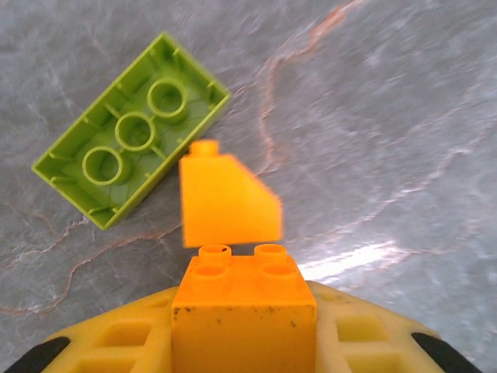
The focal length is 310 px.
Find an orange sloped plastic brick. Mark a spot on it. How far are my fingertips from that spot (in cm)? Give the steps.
Where the fingertips would meet: at (248, 300), depth ~ 9.4 cm
Orange sloped plastic brick: at (225, 202), depth ~ 10.4 cm
Ahead = object depth - fingertip depth = 10.4 - 9.4 = 1.0 cm
Right of the fingertips ~ -0.8 cm
Down from the fingertips ~ -3.0 cm
Distance = sqrt(ahead**2 + right**2 + down**2) = sqrt(1.0**2 + (-0.8)**2 + (-3.0)**2) = 3.3 cm
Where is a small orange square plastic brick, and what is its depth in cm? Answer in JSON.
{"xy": [245, 307], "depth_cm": 5.9}
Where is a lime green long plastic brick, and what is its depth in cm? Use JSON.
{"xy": [132, 129], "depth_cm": 11.1}
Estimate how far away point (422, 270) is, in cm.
14.1
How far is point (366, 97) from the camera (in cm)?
13.6
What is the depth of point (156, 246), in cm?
12.6
